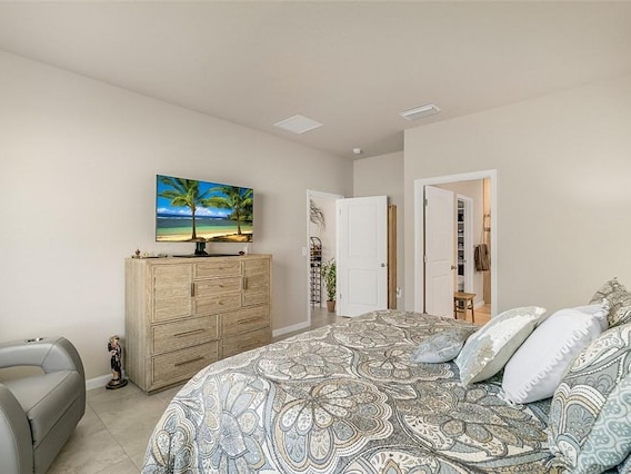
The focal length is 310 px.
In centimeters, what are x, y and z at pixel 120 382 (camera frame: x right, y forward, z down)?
(-179, 274, 132)

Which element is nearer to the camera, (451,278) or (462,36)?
(462,36)

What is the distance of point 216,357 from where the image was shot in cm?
304

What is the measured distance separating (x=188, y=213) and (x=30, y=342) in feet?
5.37

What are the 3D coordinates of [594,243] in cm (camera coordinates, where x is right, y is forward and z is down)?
(261, 295, 6)

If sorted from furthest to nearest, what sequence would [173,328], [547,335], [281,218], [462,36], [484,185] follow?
[484,185] > [281,218] > [173,328] > [462,36] > [547,335]

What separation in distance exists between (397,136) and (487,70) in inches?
66.3

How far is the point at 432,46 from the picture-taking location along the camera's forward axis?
229 cm

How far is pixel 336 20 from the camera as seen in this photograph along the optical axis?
202 centimetres

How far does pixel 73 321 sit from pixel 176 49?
242cm

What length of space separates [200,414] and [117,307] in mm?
2071

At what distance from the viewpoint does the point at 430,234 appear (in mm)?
4167

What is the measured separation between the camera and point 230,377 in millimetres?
1350

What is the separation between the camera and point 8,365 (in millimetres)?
1936

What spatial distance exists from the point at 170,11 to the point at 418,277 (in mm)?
3662

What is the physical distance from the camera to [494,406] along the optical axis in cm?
117

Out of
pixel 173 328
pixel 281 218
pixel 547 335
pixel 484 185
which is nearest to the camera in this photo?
pixel 547 335

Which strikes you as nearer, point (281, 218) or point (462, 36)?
point (462, 36)

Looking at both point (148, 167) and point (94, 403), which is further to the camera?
point (148, 167)

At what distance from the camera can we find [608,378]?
2.84 feet

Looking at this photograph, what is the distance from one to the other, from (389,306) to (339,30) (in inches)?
152

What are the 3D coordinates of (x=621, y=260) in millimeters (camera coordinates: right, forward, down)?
(2740, 2828, 213)

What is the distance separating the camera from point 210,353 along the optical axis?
9.85 feet
